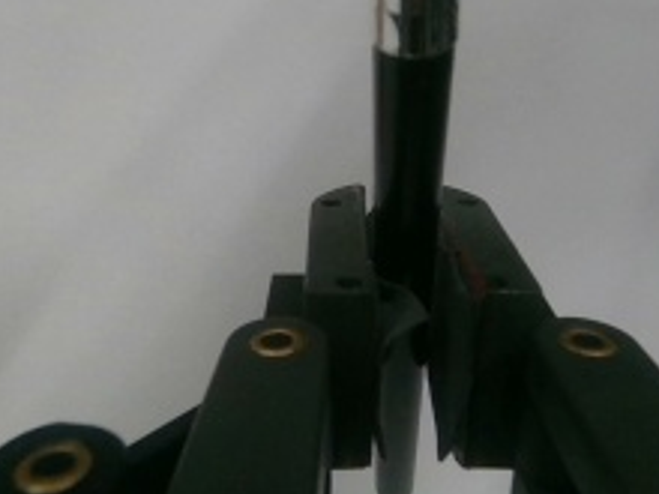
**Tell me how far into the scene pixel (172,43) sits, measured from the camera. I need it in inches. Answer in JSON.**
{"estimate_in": 10.3}

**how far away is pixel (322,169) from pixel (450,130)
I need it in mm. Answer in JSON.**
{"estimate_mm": 49}

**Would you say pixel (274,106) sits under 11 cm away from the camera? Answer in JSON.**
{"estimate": false}

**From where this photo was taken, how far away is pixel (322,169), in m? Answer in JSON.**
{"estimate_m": 0.225}

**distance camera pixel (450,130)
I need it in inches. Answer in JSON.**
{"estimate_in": 9.1}

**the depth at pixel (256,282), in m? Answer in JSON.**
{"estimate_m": 0.204}

